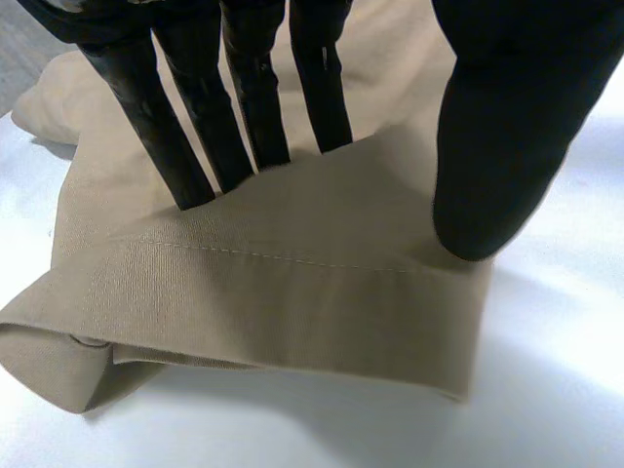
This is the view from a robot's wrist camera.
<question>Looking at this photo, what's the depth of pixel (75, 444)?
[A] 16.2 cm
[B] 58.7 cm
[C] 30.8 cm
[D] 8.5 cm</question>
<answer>A</answer>
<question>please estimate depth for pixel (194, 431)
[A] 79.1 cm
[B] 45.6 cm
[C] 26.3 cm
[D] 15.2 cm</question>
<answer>D</answer>
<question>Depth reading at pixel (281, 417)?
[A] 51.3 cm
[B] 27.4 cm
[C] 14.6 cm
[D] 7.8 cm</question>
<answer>C</answer>
